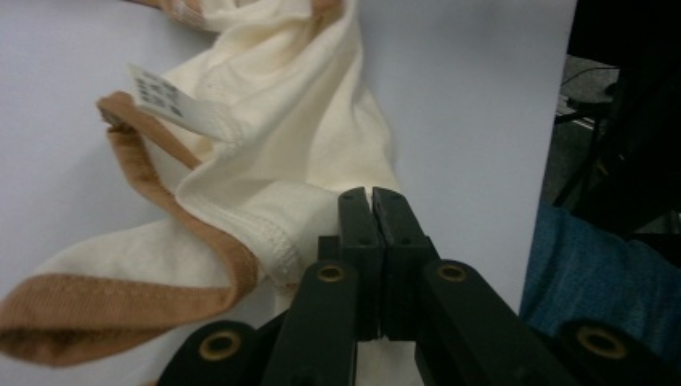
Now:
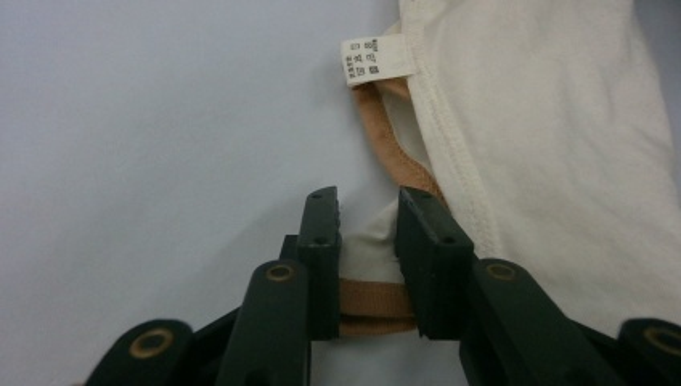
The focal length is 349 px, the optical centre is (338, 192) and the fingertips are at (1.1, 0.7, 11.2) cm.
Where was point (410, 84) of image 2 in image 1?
[216, 148]
